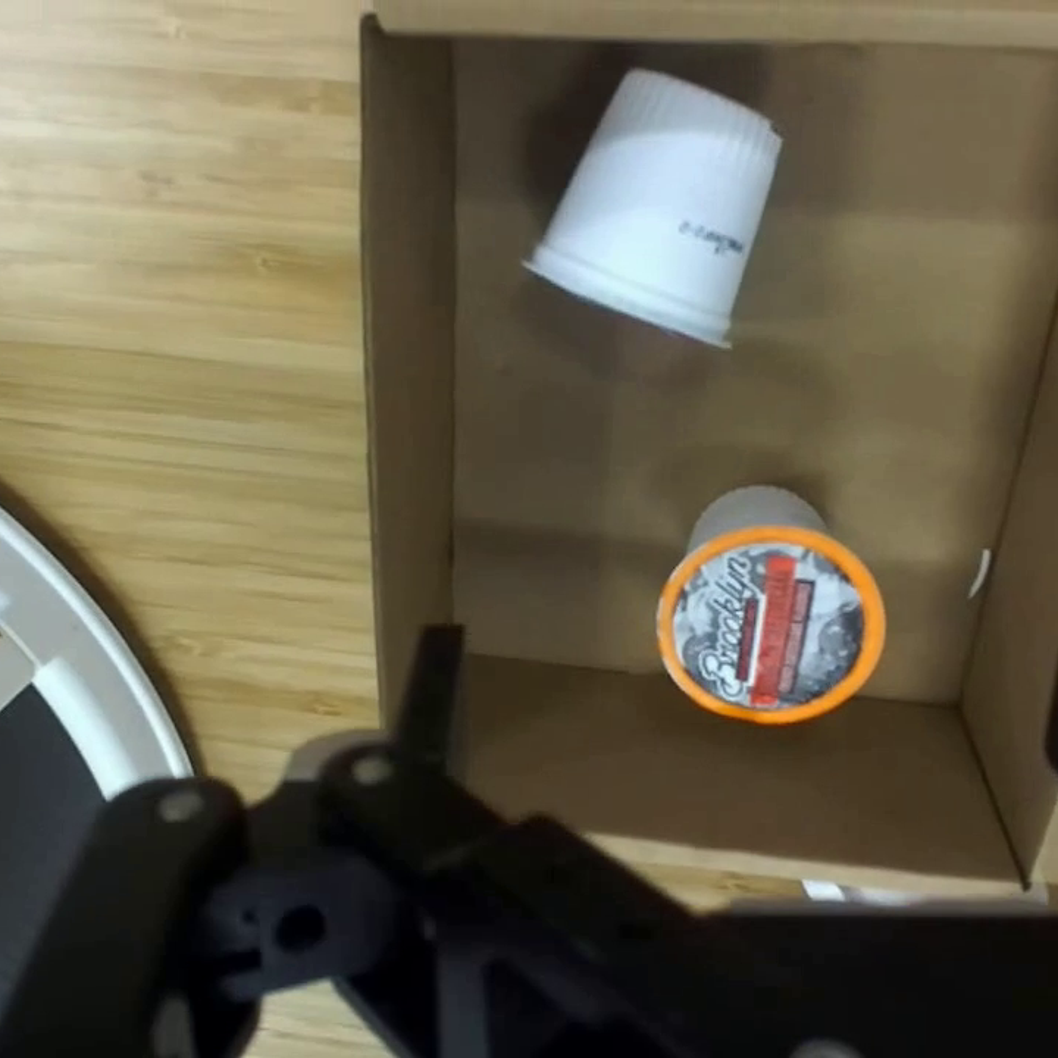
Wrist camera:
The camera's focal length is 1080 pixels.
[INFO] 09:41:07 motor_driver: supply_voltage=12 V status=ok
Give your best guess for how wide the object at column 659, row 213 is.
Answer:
3.8 centimetres
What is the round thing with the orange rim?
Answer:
A Brooklyn coffee pod
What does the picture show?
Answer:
A black gripper is beside an open cardboard box holding two coffee pods on a wood-grain surface.
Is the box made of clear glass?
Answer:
No, the box is made of brown cardboard.
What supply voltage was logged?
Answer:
The logged supply voltage was 12 V.
